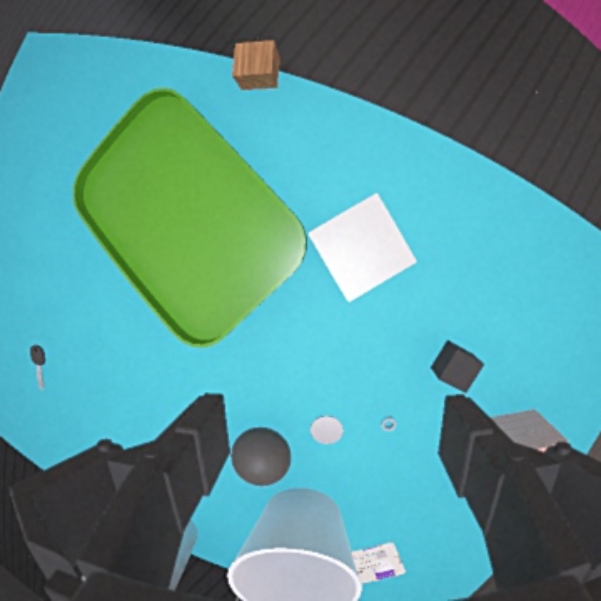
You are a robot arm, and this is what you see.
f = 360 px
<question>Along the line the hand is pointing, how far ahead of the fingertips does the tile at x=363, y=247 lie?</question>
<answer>Roughly 11.5 cm.</answer>
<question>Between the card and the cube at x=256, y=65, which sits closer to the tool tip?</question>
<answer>The cube.</answer>
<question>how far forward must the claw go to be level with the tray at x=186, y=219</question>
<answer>Roughly 11.6 cm.</answer>
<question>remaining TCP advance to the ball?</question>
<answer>Roughly 8.2 cm.</answer>
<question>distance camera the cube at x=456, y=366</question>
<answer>Roughly 21.8 cm.</answer>
